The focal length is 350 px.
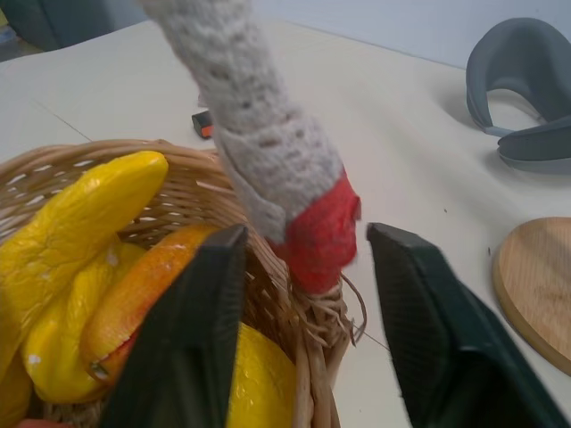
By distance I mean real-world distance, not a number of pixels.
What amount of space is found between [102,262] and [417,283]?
0.162 m

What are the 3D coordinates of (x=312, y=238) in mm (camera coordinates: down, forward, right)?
(6, 88, 8)

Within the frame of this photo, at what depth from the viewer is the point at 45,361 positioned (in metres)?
0.158

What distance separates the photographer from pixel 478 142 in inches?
15.04

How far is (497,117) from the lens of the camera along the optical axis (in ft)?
1.321

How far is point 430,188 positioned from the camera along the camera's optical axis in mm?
335

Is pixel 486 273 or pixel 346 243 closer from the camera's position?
pixel 346 243

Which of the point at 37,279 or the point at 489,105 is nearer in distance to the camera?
the point at 37,279

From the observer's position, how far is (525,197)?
1.034ft

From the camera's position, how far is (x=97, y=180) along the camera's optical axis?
15.9 cm

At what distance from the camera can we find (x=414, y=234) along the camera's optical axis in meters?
0.085

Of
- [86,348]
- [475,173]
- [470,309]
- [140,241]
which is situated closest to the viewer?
[470,309]

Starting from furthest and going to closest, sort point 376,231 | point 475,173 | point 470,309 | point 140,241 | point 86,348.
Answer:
1. point 475,173
2. point 140,241
3. point 86,348
4. point 376,231
5. point 470,309

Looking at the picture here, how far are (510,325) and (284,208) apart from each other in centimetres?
22.7

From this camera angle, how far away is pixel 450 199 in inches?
12.64

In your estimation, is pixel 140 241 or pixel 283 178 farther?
pixel 140 241

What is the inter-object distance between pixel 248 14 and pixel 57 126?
44.5 centimetres

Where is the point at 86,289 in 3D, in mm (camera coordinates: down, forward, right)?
(37, 170, -95)

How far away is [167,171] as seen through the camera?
179mm

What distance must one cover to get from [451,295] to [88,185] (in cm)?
15.2

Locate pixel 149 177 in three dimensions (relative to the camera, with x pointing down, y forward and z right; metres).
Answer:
(-0.018, 0.172, -0.064)

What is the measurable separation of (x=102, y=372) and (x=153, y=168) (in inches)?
3.77

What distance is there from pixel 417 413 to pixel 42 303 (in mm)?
166
